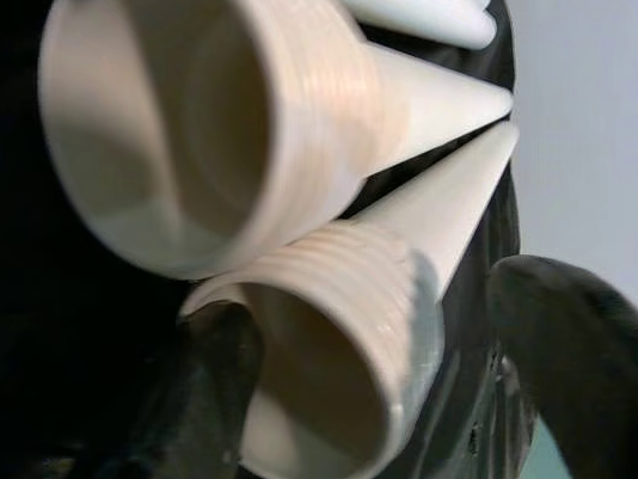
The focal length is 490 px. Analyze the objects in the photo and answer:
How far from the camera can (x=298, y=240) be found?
9.8 centimetres

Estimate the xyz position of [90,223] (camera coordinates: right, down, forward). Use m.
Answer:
(-0.042, -0.003, 0.089)

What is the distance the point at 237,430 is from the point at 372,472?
29 millimetres

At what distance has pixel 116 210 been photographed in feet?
0.301

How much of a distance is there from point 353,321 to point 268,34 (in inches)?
1.97

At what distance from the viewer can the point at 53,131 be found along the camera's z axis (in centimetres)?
8.7

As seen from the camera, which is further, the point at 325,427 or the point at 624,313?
the point at 325,427

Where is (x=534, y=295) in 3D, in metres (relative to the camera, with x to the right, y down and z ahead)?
(0.037, 0.010, 0.082)

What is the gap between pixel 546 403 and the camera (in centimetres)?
7.9

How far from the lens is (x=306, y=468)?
0.098 metres

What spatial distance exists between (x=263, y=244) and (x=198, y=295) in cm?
1.9

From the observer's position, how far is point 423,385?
100mm

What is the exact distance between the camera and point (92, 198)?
9.1 cm

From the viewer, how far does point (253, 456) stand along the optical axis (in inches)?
3.87

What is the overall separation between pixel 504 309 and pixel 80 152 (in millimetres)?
86

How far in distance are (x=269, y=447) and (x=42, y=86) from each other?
8.1 centimetres

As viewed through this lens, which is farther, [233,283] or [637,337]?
[233,283]

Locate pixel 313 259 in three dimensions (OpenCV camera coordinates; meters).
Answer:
(-0.001, 0.004, 0.095)

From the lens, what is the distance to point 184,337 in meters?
0.078

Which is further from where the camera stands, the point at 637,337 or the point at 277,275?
the point at 277,275

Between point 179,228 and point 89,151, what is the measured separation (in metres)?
0.022
